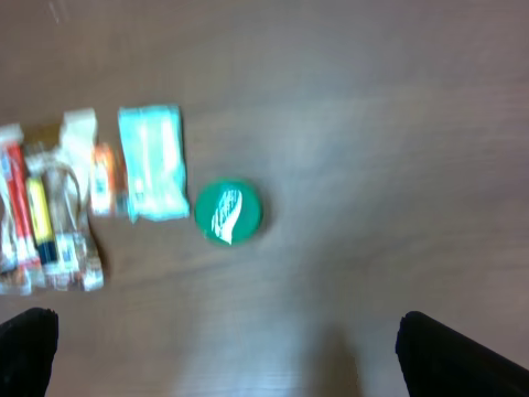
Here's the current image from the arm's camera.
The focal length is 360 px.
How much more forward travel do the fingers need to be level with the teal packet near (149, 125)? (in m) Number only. 0.343
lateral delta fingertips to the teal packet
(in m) left: 0.095
